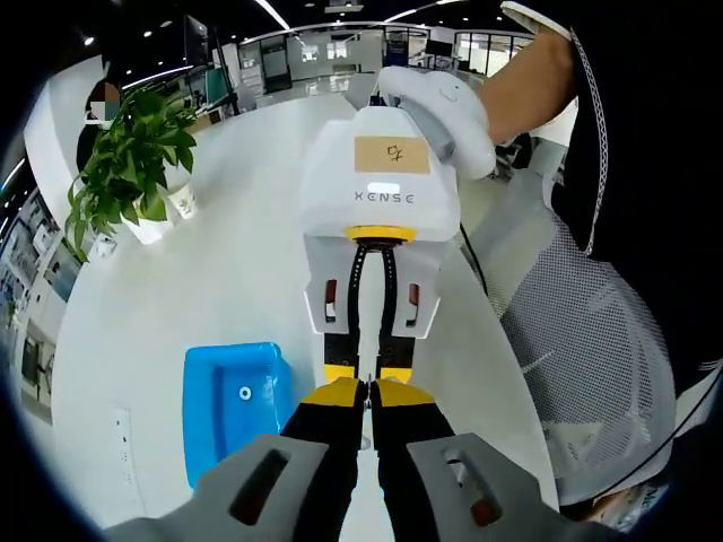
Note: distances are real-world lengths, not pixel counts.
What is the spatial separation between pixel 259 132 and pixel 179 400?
950mm

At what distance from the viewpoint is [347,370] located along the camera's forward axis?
14.6cm

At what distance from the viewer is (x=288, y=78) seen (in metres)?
3.910

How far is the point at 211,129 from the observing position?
1016mm

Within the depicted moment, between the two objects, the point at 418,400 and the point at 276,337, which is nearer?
the point at 418,400

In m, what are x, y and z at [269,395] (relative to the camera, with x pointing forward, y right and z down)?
(0.225, -0.107, 0.137)

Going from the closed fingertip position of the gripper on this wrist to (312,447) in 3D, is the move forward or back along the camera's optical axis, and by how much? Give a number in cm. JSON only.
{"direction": "back", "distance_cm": 6.3}

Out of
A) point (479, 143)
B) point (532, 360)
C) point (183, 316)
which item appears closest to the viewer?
point (479, 143)

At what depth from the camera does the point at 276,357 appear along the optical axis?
0.210m

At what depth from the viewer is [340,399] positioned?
0.288 ft

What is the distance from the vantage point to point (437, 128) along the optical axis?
3.05 inches

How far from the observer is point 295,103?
110.6 centimetres

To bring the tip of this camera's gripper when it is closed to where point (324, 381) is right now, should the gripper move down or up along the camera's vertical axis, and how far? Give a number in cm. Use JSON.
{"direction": "down", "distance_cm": 6.1}

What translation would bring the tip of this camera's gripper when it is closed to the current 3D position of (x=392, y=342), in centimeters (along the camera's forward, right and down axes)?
(3.1, 1.3, -1.4)

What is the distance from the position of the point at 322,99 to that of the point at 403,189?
4.655 feet

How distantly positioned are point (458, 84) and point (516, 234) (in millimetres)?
262

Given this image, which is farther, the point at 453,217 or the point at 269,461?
the point at 453,217

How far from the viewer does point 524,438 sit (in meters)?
0.176

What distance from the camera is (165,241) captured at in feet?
1.310

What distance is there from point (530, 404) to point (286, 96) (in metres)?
5.089

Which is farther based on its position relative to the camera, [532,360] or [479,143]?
[532,360]

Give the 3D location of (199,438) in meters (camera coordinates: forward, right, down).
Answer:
(0.161, -0.179, 0.178)

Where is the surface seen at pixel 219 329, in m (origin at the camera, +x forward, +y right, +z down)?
(0.277, -0.201, 0.078)

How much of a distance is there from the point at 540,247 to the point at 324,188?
11.28 inches

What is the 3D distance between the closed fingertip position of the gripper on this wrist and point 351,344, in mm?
36

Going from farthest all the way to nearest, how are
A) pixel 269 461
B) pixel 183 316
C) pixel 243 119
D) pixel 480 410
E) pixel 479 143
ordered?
pixel 243 119 → pixel 183 316 → pixel 480 410 → pixel 479 143 → pixel 269 461

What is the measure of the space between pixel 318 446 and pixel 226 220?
48.1 centimetres
